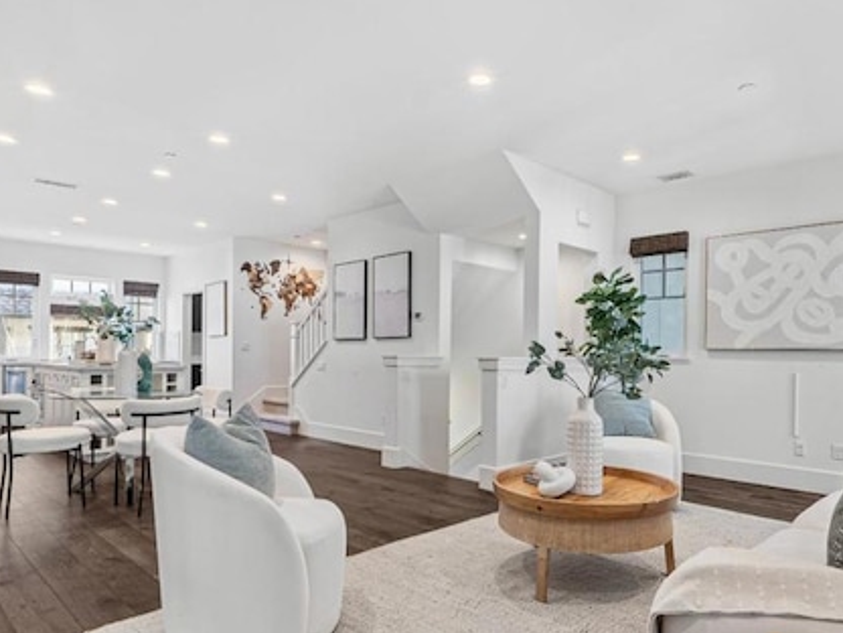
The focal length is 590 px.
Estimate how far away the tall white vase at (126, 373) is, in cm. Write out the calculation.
Edges: (126, 348), (126, 398)
Real size ≈ 39.7 cm
Size in the image = 398 - 348 = 50 px
Distance from the camera = focal length · real size / size in the image = 590 · 39.7 / 50 = 468.5 cm
